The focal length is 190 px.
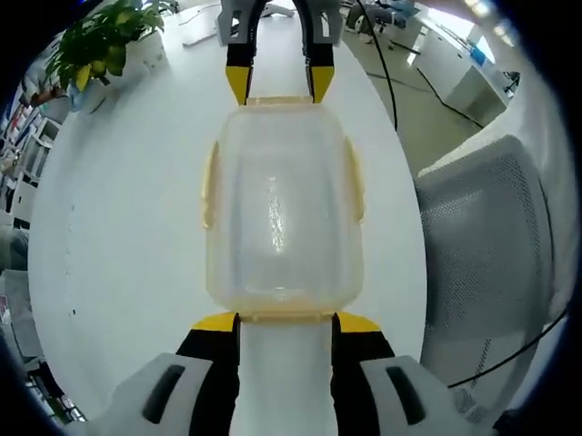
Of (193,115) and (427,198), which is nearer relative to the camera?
(427,198)

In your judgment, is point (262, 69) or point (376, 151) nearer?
point (376, 151)

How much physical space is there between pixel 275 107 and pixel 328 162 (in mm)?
114

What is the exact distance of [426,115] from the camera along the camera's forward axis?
1.222m

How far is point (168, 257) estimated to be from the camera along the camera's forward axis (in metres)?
0.190

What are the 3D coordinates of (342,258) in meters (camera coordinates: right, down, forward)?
(0.056, 0.036, 0.194)

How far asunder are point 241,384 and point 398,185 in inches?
12.25

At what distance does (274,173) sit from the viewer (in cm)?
21.2

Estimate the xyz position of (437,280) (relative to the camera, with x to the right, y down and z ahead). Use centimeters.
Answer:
(21.0, 7.9, 20.3)

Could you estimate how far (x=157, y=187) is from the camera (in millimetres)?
208

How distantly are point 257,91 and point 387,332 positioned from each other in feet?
1.237

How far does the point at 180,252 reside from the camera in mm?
192

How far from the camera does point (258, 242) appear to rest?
19.6cm

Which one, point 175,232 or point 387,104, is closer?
point 175,232

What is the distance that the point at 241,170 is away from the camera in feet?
0.698

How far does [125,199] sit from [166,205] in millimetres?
91

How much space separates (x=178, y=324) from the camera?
174 millimetres

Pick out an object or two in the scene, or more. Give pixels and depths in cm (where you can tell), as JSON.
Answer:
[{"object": "mesh-fabric chair", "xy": [482, 254]}, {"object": "white bench", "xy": [127, 227], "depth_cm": 19.6}, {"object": "clear container", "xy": [280, 218]}, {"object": "smooth matt white desk", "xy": [127, 209], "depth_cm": 20.1}]
